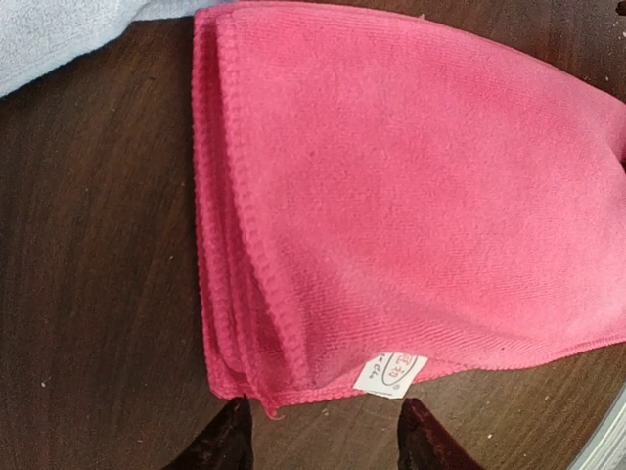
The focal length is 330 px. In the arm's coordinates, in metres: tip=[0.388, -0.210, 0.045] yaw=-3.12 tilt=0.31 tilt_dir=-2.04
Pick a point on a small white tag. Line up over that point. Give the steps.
Small white tag: pixel (387, 376)
Spot straight below the gripper: (311, 359)
Error right in the image ≈ 0.032 m
Error up in the image ≈ -0.008 m
Image right, in the arm's axes = (cos(yaw), sin(yaw)) = (cos(-3.12), sin(-3.12)) = (-1.000, -0.022)
Image up, in the arm's axes = (-sin(yaw), cos(yaw)) = (0.022, -1.000)
Move = error right × image right + error up × image up = 0.032 × (-1.000, -0.022) + (-0.008) × (0.022, -1.000) = (-0.032, 0.007) m
Goal = tip + move = (0.388, -0.210) + (-0.032, 0.007) = (0.356, -0.203) m
Length of the move = √((-0.032)² + 0.007²) = 0.033 m
Lined up before the move (within 0.02 m)? 0.033 ≥ 0.02, so no
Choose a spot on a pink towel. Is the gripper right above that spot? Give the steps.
Pink towel: pixel (412, 185)
Spot straight below the gripper: (311, 359)
Error right in the image ≈ 0.036 m
Error up in the image ≈ 0.070 m
Image right, in the arm's axes = (cos(yaw), sin(yaw)) = (cos(-3.12), sin(-3.12)) = (-1.000, -0.022)
Image up, in the arm's axes = (-sin(yaw), cos(yaw)) = (0.022, -1.000)
Move = error right × image right + error up × image up = 0.036 × (-1.000, -0.022) + 0.070 × (0.022, -1.000) = (-0.034, -0.071) m
Goal = tip + move = (0.388, -0.210) + (-0.034, -0.071) = (0.354, -0.281) m
Length of the move = √((-0.034)² + (-0.071)²) = 0.079 m
Lined up (within 0.02 m)? 0.079 ≥ 0.02, so no
